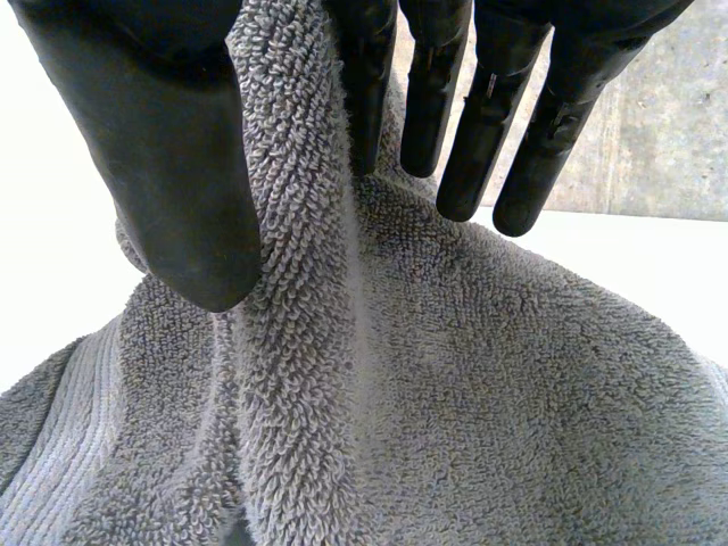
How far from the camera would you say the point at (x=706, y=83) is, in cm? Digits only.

53.3

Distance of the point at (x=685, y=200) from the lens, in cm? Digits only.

57.9

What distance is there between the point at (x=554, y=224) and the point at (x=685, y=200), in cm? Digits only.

17.0

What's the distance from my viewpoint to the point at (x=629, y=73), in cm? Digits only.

57.6

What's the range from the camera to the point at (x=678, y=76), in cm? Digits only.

54.8

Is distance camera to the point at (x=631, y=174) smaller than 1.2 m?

Yes

